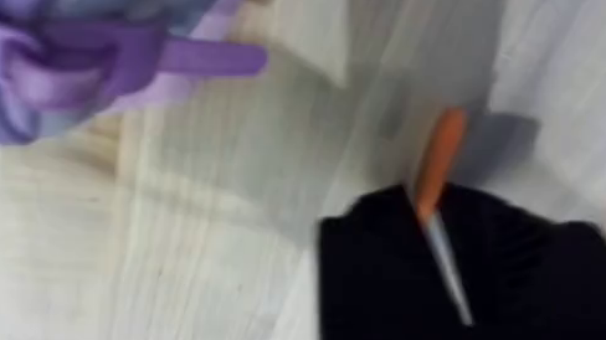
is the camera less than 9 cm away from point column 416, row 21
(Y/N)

N

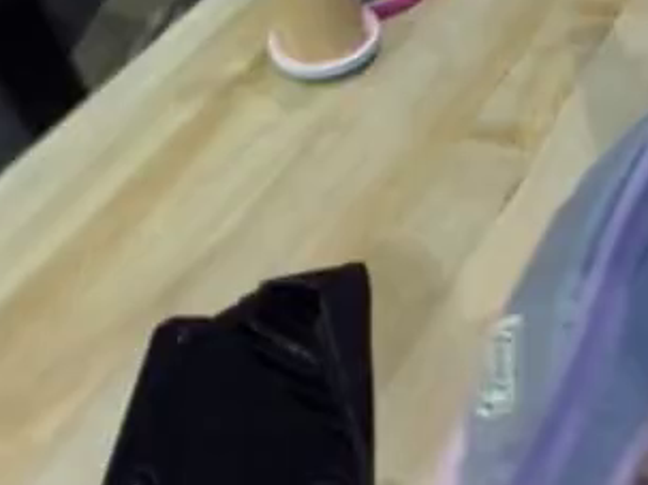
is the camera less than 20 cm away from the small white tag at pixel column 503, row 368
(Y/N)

N

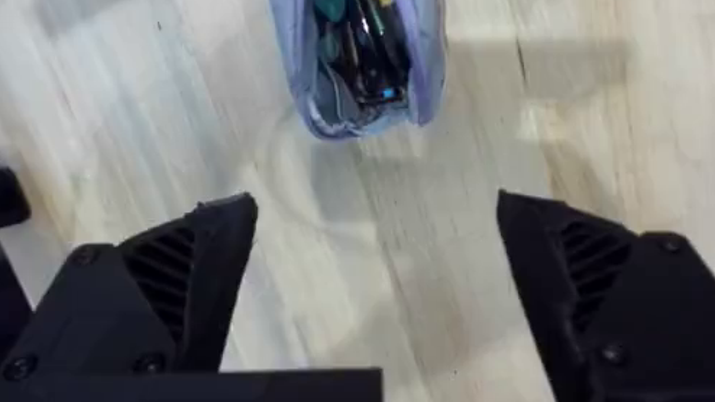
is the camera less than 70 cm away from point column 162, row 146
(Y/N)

Y

